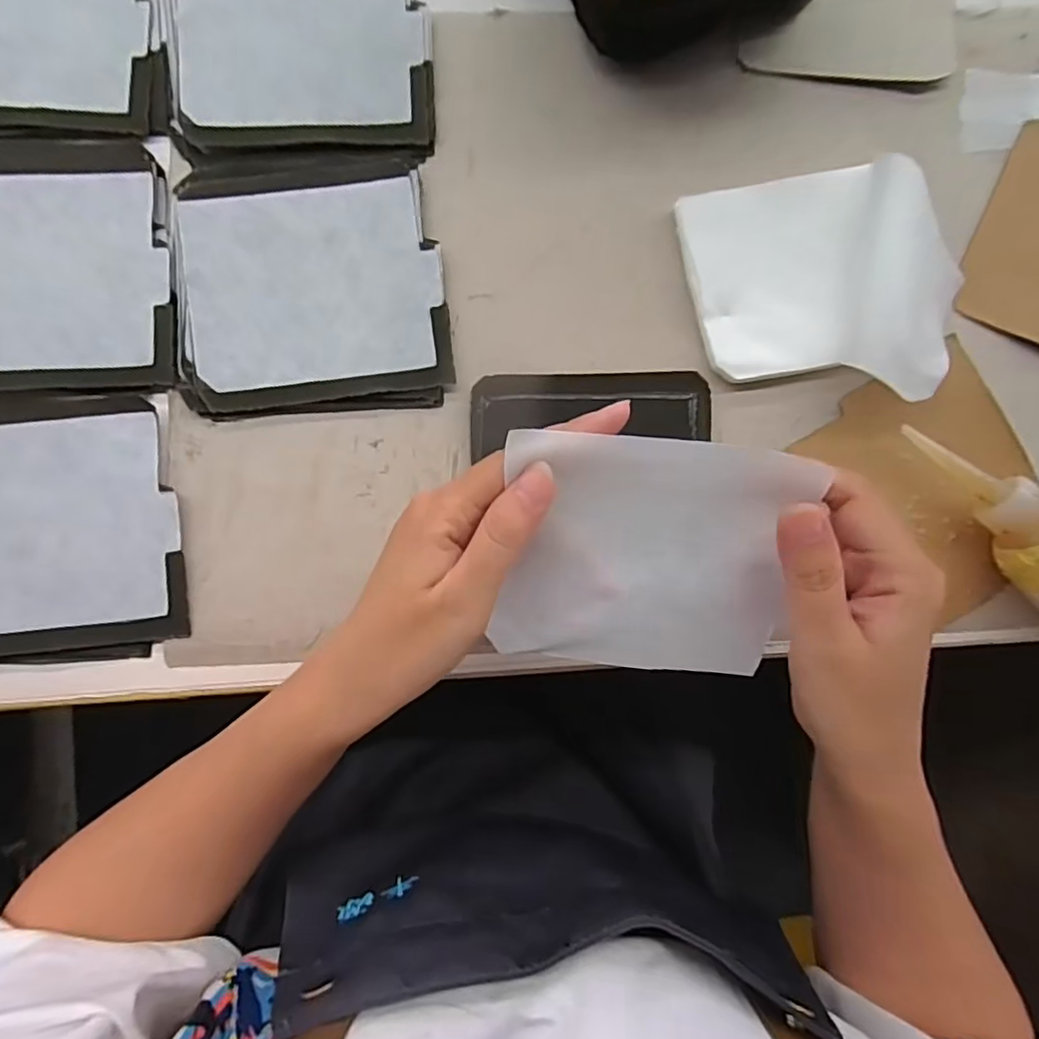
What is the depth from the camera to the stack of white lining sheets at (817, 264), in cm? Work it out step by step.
Edge pixels: (685, 274), (961, 274)
Physical size parallel to the image plane ≈ 15.0 cm
Size in the image = 961 − 685 = 276 px
Focal length ≈ 620 px
Distance from the camera = focal length × physical size ÷ size in the image = 620 × 15.0 ÷ 276 = 33.7 cm
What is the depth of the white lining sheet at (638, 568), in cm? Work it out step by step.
Edge pixels: (503, 458), (830, 489)
Physical size parallel to the image plane ≈ 13.7 cm
Size in the image = √((830 − 503)² + (489 − 458)²) = 328 px
Distance from the camera = focal length × physical size ÷ size in the image = 620 × 13.7 ÷ 328 = 25.9 cm
